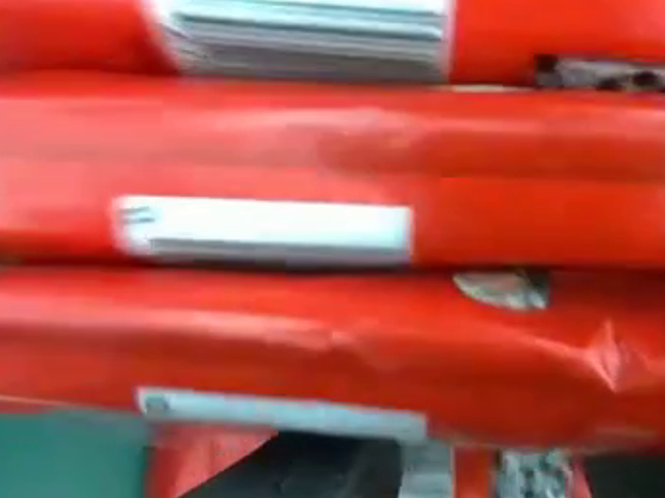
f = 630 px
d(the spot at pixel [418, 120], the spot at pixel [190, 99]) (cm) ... 2.1
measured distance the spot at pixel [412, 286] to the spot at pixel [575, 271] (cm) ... 1.6
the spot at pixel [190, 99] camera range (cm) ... 6.0
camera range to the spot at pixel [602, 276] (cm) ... 5.9
